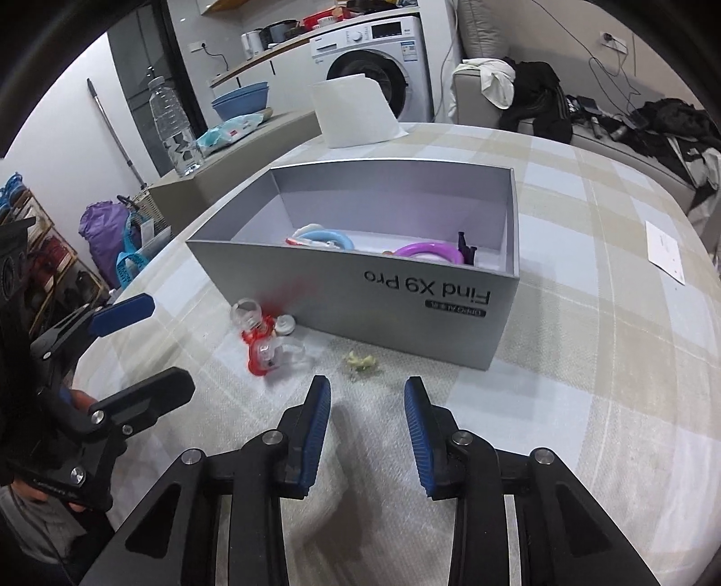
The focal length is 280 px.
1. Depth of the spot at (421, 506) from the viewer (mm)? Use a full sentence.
Measured from the camera, the spot at (421, 506) is 94 millimeters away.
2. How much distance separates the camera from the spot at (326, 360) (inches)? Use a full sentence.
From where the picture was taken, the spot at (326, 360) is about 5.8 inches away.
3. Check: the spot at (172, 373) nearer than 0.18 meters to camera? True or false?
True.
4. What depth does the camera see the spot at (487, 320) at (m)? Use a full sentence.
The distance from the camera to the spot at (487, 320) is 0.098 meters.
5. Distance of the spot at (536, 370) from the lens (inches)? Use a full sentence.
From where the picture was taken, the spot at (536, 370) is about 4.8 inches away.
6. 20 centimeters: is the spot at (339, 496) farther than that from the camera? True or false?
False.
